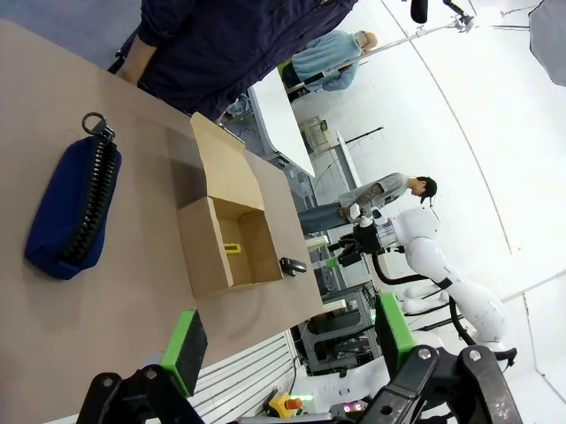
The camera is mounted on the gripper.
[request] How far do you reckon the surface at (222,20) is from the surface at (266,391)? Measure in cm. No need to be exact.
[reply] 101 centimeters
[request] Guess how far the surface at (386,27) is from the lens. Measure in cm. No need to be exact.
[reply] 399 centimeters
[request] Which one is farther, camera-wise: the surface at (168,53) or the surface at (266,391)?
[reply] The surface at (266,391)
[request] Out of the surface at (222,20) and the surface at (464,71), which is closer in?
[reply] The surface at (222,20)
